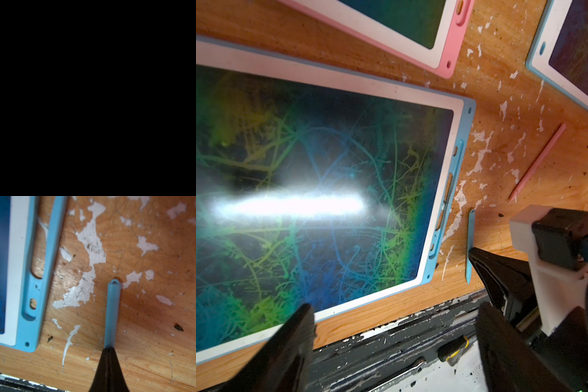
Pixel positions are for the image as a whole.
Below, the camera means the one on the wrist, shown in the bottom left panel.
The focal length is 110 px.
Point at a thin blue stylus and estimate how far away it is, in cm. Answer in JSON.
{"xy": [112, 314], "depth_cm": 8.1}
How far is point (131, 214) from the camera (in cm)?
6.2
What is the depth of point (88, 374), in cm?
11.0
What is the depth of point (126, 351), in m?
0.099
